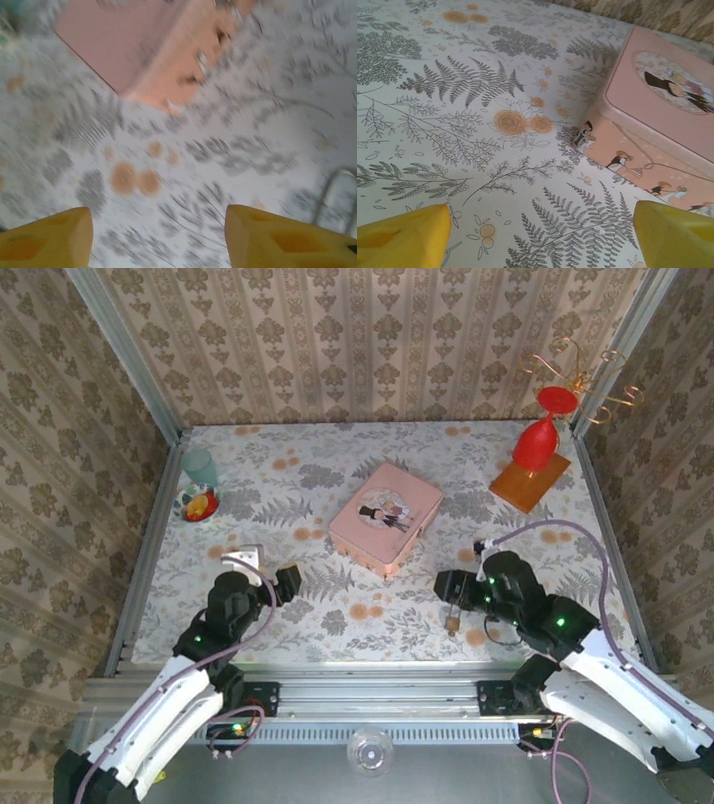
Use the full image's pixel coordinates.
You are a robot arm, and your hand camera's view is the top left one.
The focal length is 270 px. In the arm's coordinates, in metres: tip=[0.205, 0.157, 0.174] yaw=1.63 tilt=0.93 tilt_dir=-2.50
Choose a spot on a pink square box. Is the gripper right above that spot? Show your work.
Pink square box: at (154, 30)
Where the gripper would land: (275, 205)
Offset right in the picture ≈ -0.057 m
Offset up in the picture ≈ 0.146 m
Picture right, in the arm's axes = (cos(yaw), sin(yaw)) = (cos(1.63), sin(1.63)) = (-0.059, 0.998)
Picture up, in the arm's axes = (-sin(yaw), cos(yaw)) = (-0.998, -0.059)
Move = offset right × picture right + offset up × picture up = -0.057 × (-0.059, 0.998) + 0.146 × (-0.998, -0.059) = (-0.142, -0.066) m
Target = tip + move = (0.205, 0.157) + (-0.142, -0.066) = (0.063, 0.091) m
Distance to move = √((-0.142)² + (-0.066)²) = 0.157 m
Lined up (within 0.02 m)? 0.157 ≥ 0.02, so no
